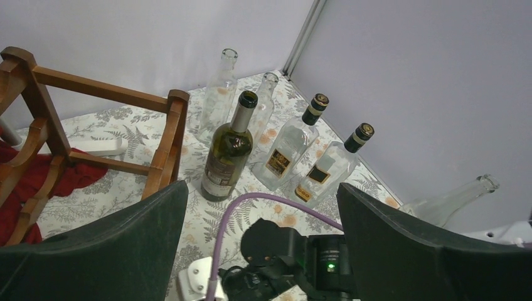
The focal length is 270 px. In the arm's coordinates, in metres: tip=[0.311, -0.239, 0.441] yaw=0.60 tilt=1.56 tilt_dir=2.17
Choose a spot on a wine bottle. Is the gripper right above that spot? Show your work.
Wine bottle: pixel (231, 145)
Where the gripper would land: (204, 281)
Offset right in the image ≈ 0.016 m
Offset up in the image ≈ 0.219 m
Image right, in the arm's axes = (cos(yaw), sin(yaw)) = (cos(0.60), sin(0.60)) = (0.825, 0.565)
Image up, in the arm's axes = (-sin(yaw), cos(yaw)) = (-0.565, 0.825)
Move = offset right · image right + offset up · image up = 0.016 · (0.825, 0.565) + 0.219 · (-0.565, 0.825) = (-0.111, 0.190) m
Target = tip + move = (0.311, -0.239) + (-0.111, 0.190) = (0.200, -0.049) m
Length of the move = √((-0.111)² + 0.190²) = 0.220 m
Lined up (within 0.02 m)? 0.220 ≥ 0.02, so no
